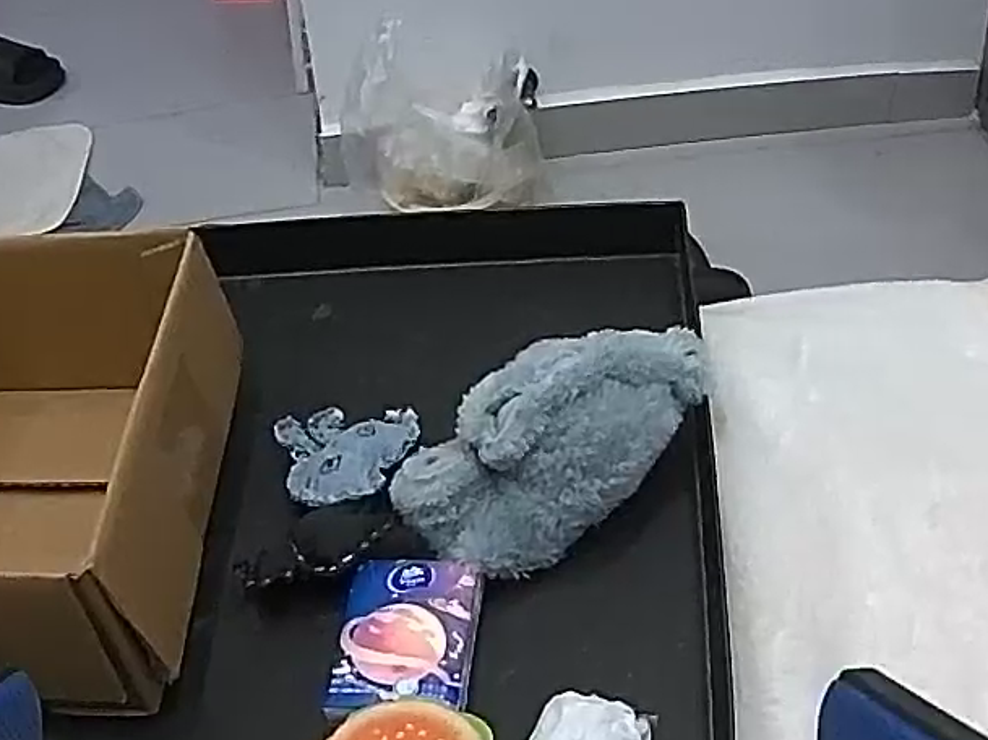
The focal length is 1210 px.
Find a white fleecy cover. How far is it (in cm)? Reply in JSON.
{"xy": [938, 518], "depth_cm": 45.6}
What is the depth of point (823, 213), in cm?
137.8
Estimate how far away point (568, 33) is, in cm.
140.7
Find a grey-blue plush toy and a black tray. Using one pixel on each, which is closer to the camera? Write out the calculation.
Grey-blue plush toy: at (568, 422), depth: about 44.6 cm
Black tray: at (360, 314), depth: about 60.0 cm
Compare the depths: 44.6 < 60.0
Closer to the camera: grey-blue plush toy
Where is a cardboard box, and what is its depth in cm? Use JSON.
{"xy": [8, 460], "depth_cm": 54.3}
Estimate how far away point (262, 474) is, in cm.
53.4
